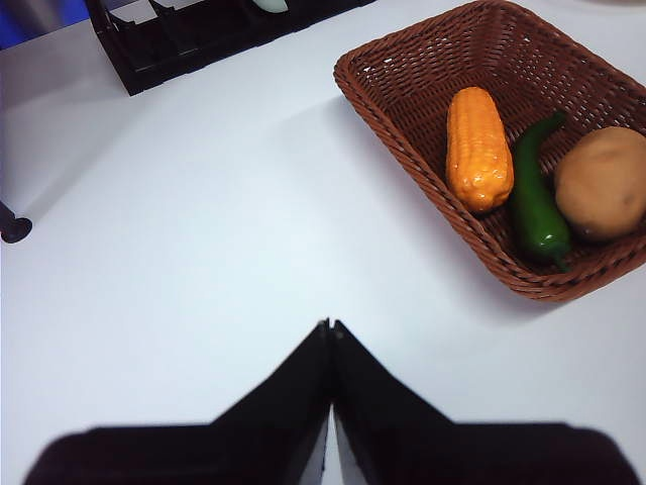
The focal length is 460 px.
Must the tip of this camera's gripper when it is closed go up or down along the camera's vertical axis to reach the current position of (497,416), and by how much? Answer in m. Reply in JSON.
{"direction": "down", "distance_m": 0.085}

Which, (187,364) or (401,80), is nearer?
(187,364)

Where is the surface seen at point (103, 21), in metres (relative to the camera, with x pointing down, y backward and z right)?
(-0.242, -0.503, -0.248)

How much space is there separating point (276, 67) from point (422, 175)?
295 millimetres

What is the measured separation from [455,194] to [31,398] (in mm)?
356

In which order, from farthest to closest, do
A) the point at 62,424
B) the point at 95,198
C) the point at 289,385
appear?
the point at 95,198 → the point at 62,424 → the point at 289,385

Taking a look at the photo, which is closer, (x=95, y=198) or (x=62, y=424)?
(x=62, y=424)

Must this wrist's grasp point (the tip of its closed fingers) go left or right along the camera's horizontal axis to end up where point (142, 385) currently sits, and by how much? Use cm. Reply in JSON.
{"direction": "left", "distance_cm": 13.9}

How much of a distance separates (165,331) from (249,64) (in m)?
0.345

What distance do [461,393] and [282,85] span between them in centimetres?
38.3

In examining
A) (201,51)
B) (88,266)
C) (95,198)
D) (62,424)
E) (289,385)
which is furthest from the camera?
(201,51)

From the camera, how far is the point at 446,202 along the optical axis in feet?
1.044

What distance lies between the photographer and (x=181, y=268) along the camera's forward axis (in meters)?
0.397

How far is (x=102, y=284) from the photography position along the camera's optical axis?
39.8cm

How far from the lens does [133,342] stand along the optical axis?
14.26 inches

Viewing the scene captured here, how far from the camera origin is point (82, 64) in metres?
0.600

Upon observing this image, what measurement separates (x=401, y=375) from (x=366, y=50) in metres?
0.288

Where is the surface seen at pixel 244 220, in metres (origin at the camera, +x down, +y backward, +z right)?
(-0.021, -0.419, -0.078)

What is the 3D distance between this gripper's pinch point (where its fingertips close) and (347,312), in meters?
0.221

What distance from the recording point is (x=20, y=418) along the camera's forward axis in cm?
33.8

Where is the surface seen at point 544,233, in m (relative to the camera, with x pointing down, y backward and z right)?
(-0.006, -0.318, 0.148)

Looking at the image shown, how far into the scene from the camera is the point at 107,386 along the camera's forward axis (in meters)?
0.344

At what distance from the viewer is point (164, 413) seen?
327mm

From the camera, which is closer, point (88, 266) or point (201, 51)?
point (88, 266)

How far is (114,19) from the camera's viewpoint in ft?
1.811

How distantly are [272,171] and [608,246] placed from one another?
29.1cm

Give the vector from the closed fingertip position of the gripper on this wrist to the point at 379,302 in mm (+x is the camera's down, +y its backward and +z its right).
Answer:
(19, -220, 37)
